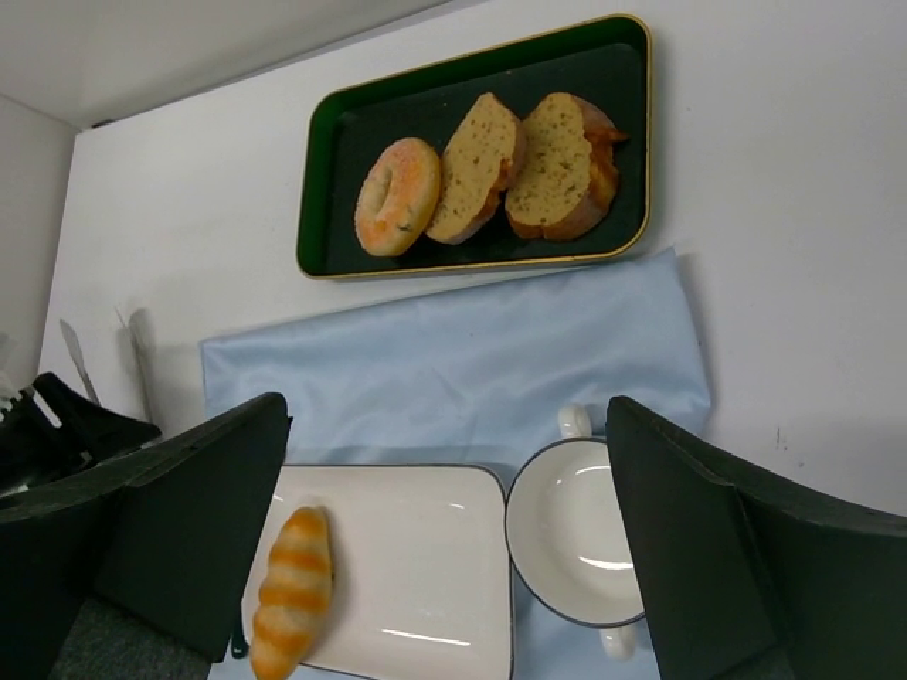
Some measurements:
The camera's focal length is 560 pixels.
State the distance between the gripper fingertips and the plate at pixel (411, 565).
A. 9 centimetres B. 21 centimetres C. 14 centimetres D. 31 centimetres
D.
